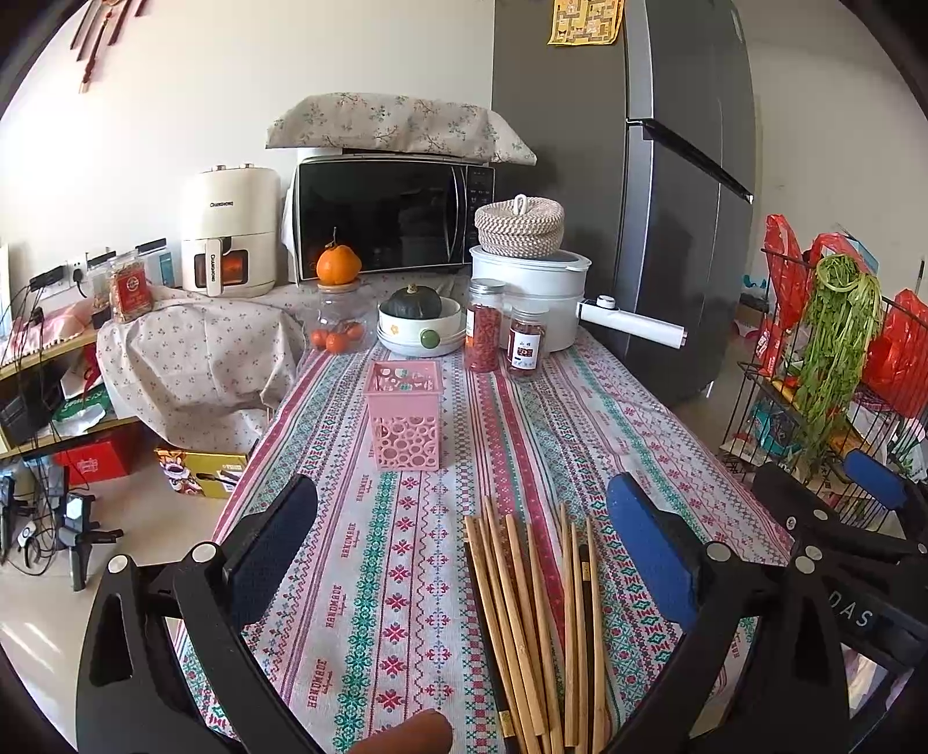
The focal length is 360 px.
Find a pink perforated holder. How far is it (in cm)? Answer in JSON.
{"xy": [398, 409], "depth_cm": 35.3}
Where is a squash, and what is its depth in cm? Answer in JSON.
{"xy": [413, 302], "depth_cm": 63.8}
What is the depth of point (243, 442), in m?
0.740
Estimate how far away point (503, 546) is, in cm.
30.1
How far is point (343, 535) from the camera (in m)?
0.301
